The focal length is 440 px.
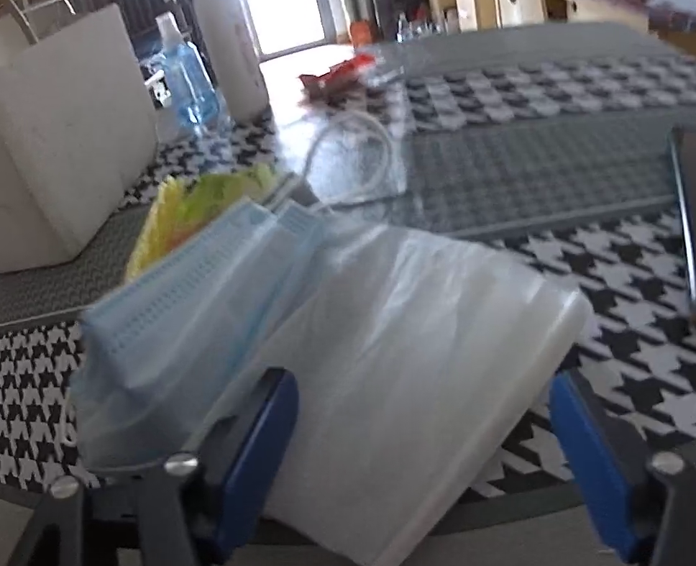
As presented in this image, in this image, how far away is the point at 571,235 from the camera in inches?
7.22

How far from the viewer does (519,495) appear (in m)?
0.114

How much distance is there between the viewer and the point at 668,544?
0.151ft

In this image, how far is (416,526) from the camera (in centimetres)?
10.6

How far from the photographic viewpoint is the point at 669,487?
0.188 feet

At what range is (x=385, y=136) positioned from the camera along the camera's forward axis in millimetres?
296

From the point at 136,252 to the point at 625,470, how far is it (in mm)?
214

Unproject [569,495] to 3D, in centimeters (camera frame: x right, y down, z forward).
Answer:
(6.3, 6.5, 10.9)

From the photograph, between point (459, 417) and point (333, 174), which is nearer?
point (459, 417)

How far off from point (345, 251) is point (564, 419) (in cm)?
8.6

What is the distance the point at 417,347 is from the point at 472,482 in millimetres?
46

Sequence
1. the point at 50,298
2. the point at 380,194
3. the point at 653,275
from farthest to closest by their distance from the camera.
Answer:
1. the point at 50,298
2. the point at 380,194
3. the point at 653,275

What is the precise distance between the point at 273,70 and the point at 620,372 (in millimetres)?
3641

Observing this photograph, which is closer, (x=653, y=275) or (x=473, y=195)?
(x=653, y=275)

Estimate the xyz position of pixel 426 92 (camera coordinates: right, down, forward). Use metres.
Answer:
(0.062, -0.160, 0.341)

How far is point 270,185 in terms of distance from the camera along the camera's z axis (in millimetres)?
252

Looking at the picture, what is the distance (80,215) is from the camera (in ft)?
0.986
